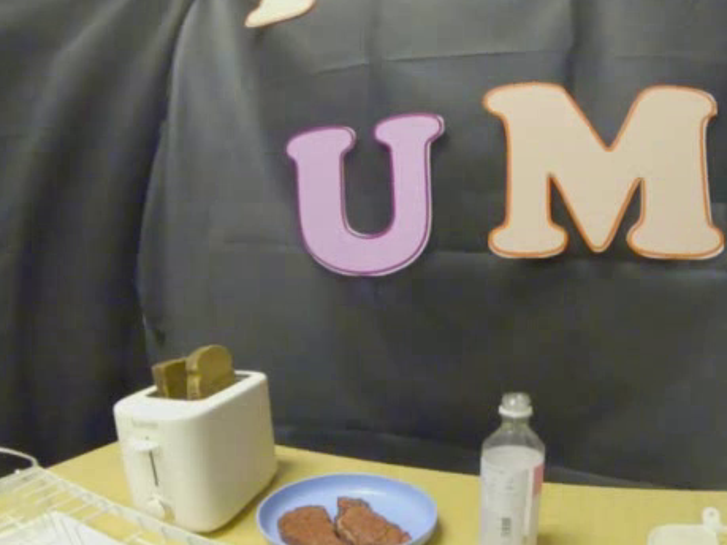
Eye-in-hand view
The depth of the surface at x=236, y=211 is 101 cm.
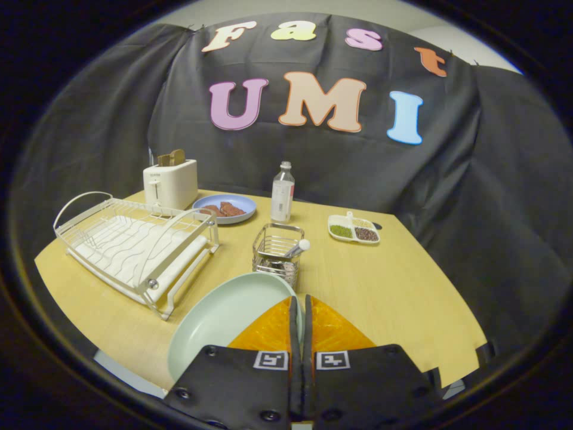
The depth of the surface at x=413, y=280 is 37 cm.
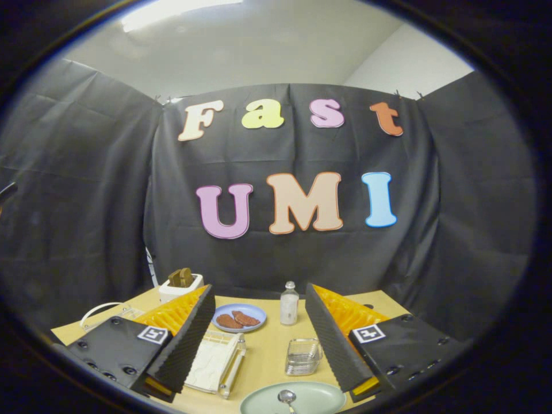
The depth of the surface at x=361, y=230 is 82 cm.
